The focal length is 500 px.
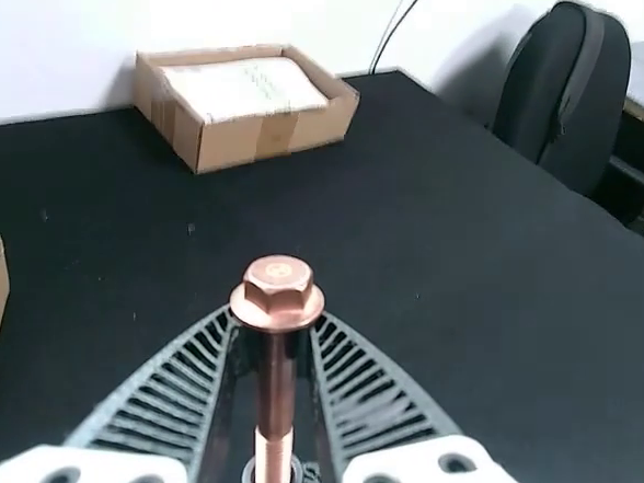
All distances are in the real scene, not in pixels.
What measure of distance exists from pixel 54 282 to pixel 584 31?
694 millimetres

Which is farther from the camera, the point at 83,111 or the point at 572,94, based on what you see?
the point at 572,94

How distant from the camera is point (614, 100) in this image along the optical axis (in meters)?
0.757

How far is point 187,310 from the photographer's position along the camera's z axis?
0.316m

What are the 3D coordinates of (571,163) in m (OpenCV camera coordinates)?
(0.378, -0.118, 0.762)

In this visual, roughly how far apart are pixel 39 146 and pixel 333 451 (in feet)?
1.245

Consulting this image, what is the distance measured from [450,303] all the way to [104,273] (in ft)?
0.854

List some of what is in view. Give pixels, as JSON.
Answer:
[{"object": "copper bolt", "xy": [274, 393]}]

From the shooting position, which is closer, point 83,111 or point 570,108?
point 83,111

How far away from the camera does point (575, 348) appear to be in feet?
1.371

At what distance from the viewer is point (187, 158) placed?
40.9cm

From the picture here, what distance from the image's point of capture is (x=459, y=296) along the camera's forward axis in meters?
0.416

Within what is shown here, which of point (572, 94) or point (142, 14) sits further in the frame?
point (572, 94)

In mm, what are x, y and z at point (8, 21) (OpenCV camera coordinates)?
(-222, -156, 345)

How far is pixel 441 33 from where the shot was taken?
63.9 centimetres

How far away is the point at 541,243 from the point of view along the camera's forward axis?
517mm

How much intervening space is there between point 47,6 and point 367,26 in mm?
322

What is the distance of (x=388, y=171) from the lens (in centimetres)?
51.8
